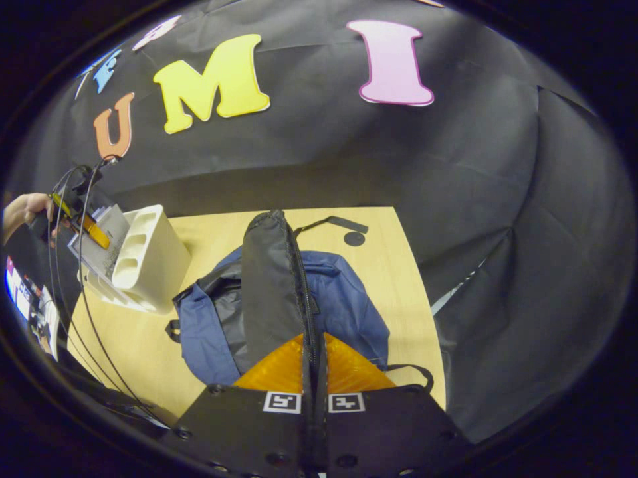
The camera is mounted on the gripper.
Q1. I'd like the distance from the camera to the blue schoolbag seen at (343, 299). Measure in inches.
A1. 14.9 inches

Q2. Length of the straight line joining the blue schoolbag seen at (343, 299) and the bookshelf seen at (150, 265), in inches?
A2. 16.6 inches

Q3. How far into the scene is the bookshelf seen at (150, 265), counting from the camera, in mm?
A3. 361 millimetres

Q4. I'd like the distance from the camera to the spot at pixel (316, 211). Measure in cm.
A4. 66.6 centimetres

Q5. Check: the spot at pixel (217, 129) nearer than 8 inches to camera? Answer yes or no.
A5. no

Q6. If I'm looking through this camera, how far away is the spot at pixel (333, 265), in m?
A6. 0.431 metres

